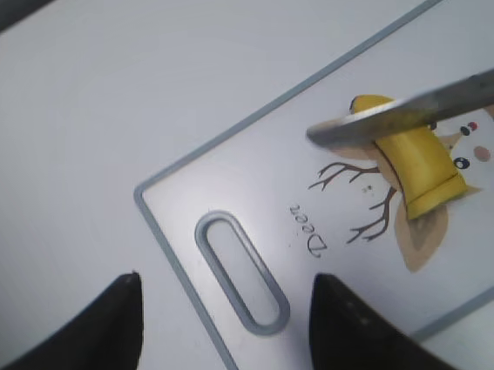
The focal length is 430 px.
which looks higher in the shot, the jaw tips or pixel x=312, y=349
the jaw tips
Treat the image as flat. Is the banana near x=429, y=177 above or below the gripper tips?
above
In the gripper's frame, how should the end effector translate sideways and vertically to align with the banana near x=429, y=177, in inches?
5.9 in right; 1.0 in down
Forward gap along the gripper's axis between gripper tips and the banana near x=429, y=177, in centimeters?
19.5 cm
